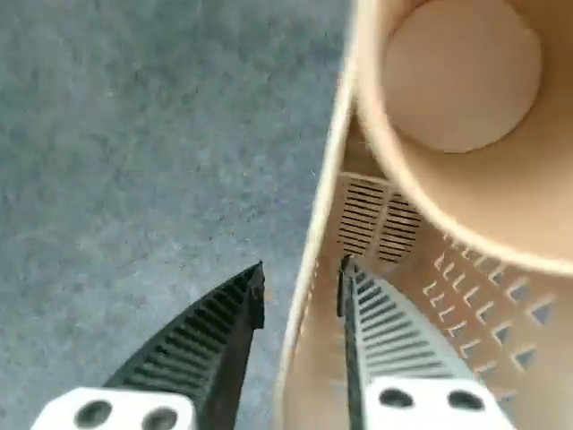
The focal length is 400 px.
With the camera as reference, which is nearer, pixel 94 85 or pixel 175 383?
pixel 175 383

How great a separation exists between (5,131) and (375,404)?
290 mm

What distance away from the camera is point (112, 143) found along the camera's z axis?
0.256 m

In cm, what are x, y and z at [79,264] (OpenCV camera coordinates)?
(-14.1, 3.3, 27.5)

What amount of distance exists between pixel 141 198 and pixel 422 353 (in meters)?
0.215

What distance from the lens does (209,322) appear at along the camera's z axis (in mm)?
103

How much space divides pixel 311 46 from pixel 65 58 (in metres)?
0.152

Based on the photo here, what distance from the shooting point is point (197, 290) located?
0.267m

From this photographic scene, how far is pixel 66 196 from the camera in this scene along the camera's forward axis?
0.875 feet

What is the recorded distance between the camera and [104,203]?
26.4 centimetres

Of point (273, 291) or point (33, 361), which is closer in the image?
point (273, 291)

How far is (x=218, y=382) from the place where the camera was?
0.286ft

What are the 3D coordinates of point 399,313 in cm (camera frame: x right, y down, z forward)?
(2.9, 2.5, 10.2)

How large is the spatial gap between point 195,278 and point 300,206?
8.5 cm

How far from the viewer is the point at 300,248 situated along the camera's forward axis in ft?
0.828

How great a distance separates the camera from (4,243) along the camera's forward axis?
28.0cm

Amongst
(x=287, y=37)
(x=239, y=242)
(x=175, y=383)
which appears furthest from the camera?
(x=239, y=242)

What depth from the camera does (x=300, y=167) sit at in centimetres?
24.3

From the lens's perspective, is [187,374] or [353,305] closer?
[187,374]

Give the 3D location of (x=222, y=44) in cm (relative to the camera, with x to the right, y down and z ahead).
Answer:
(-3.7, -10.0, 23.6)

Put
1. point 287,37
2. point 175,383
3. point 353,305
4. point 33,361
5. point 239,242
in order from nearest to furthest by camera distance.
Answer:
point 175,383, point 353,305, point 287,37, point 239,242, point 33,361
